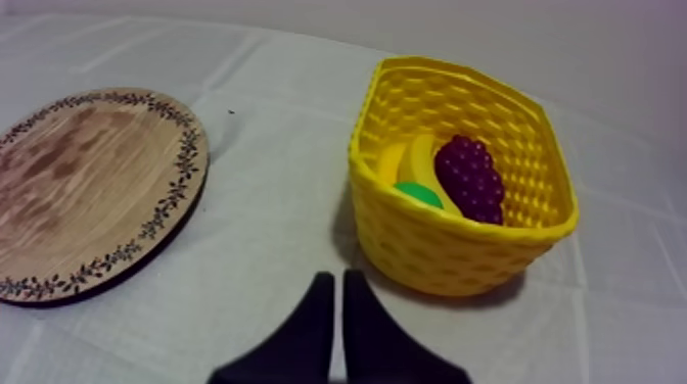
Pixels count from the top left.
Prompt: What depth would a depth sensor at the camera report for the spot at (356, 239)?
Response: 34.4cm.

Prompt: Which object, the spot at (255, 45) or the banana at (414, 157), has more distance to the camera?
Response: The spot at (255, 45).

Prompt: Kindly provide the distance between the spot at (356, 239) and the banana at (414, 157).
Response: 9.8cm.

